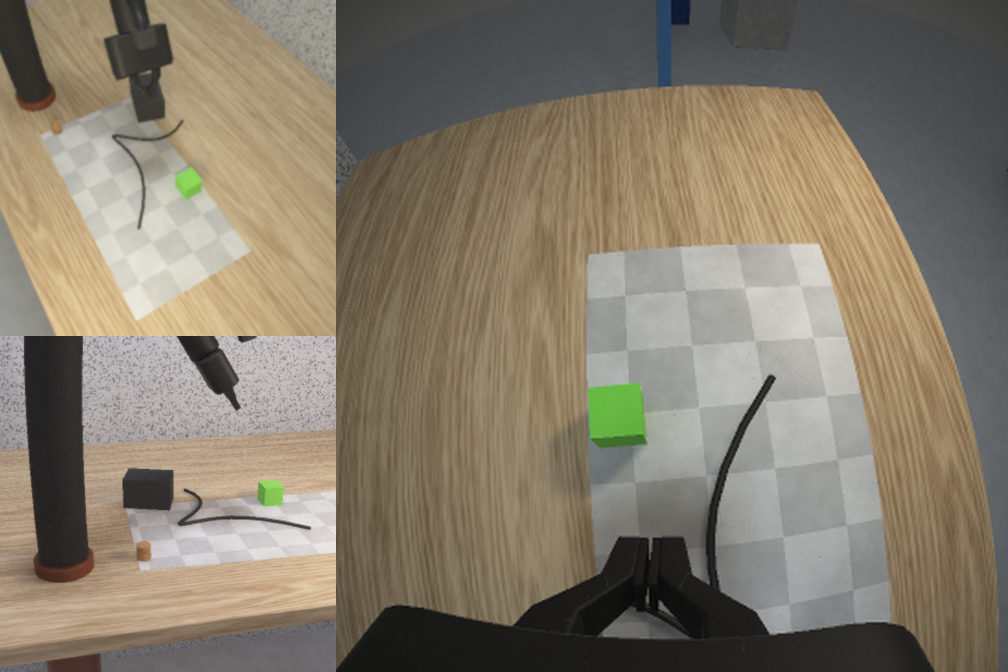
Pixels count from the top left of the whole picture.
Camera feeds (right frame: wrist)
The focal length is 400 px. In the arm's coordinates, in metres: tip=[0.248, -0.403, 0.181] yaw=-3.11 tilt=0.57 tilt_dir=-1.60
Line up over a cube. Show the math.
Cube: at (617, 415)
Where the gripper would land: (664, 529)
Gap right in the image ≈ -0.032 m
Gap up in the image ≈ 0.080 m
Image right, in the arm's axes = (cos(yaw), sin(yaw)) = (cos(-3.11), sin(-3.11)) = (-1.000, -0.032)
Image up, in the arm's axes = (-sin(yaw), cos(yaw)) = (0.032, -1.000)
Move = gap right × image right + gap up × image up = -0.032 × (-1.000, -0.032) + 0.080 × (0.032, -1.000) = (0.035, -0.079) m
New position = tip + move = (0.248, -0.403) + (0.035, -0.079) = (0.283, -0.482) m
Length of the move = √(0.035² + (-0.079)²) = 0.086 m
Lined up to begin with (within 0.02 m)? 0.086 ≥ 0.02, so no
